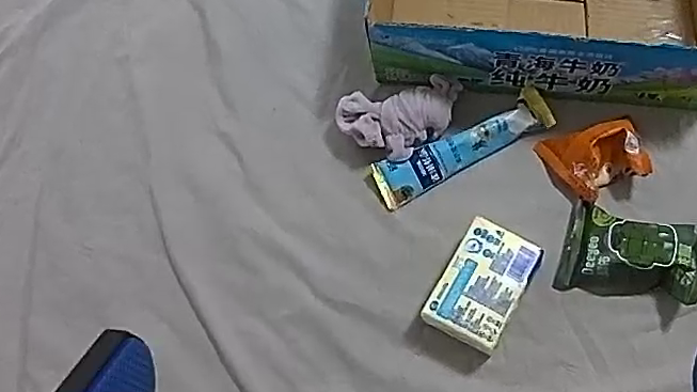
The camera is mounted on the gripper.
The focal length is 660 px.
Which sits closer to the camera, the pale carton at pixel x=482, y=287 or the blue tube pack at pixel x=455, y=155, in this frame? the pale carton
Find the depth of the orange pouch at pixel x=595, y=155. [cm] 53.9 cm
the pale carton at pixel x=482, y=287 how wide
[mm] 61 mm
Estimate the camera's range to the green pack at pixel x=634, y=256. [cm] 49.7 cm
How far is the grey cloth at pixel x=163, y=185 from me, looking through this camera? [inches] 22.1 in
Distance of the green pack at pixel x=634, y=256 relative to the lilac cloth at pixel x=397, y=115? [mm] 228 mm
